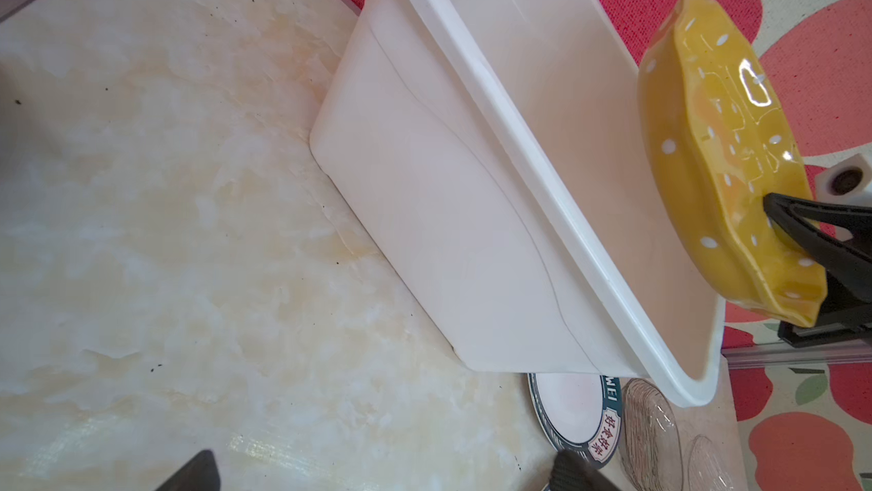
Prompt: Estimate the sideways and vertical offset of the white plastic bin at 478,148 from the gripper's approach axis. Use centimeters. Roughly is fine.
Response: 5 right; 6 up

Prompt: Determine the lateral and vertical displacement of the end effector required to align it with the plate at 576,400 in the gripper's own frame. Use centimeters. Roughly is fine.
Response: 23 right; 24 down

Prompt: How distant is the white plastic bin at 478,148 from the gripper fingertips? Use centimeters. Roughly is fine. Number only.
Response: 16

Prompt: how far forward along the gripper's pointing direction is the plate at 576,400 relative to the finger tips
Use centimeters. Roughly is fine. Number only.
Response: 25

